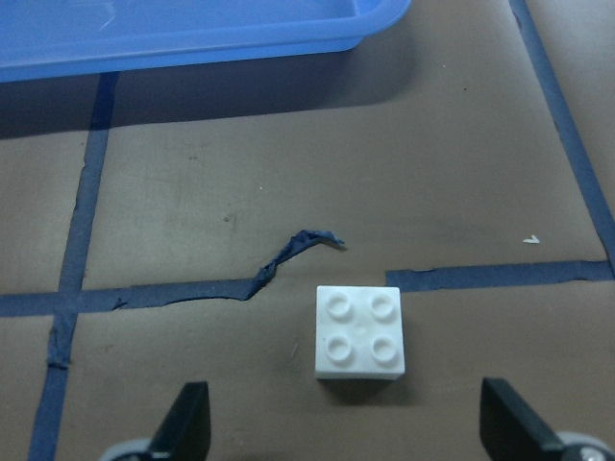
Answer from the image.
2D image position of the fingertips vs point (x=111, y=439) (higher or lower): Higher.
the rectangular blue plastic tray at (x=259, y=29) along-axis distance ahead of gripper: 3 in.
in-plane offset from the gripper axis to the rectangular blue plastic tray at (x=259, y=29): Left by 1 in, up by 6 in.
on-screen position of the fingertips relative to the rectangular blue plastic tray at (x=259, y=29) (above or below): Below.
